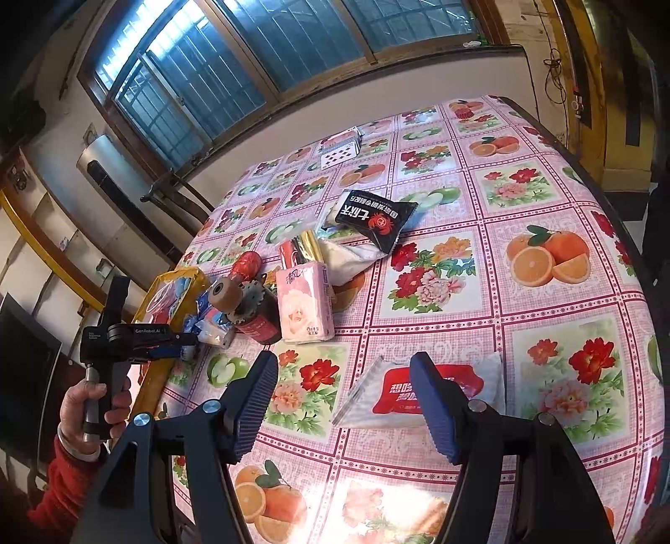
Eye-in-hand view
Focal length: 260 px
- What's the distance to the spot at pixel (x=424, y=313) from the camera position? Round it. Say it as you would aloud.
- twenty-three centimetres
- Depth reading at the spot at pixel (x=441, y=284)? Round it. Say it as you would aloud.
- twenty-four centimetres
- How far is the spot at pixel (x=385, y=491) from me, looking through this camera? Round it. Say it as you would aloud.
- fifteen centimetres
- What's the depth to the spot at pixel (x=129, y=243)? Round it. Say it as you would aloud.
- one hundred seventy-one centimetres
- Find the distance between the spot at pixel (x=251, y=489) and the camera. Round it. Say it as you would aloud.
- eighteen centimetres
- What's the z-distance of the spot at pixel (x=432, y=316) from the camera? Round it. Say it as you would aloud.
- twenty-two centimetres
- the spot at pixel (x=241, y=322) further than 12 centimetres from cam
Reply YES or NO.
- YES
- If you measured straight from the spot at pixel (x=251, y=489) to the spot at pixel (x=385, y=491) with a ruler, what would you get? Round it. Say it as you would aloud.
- thirteen centimetres
